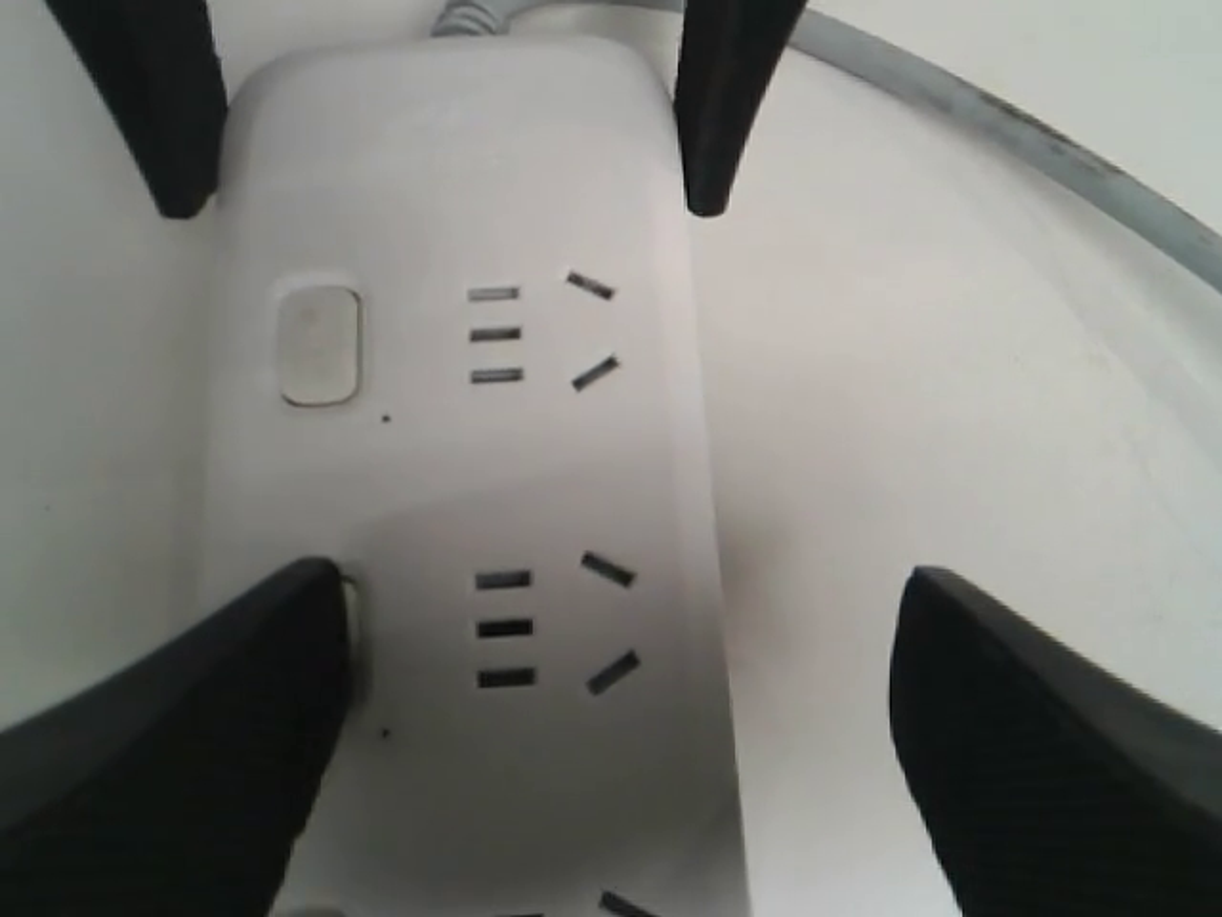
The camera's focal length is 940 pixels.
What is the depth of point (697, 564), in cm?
11.8
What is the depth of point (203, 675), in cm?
8.5
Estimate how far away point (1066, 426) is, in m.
0.151
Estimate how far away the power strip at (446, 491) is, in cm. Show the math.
Actual size ≈ 6.4 cm
Endpoints: (206, 513), (706, 468)
Size in the image = sqrt((706 - 206)^2 + (513 - 468)^2) = 502 px
Depth = focal length * actual size / size in the image = 940 * 6.4 / 502 = 12.0 cm
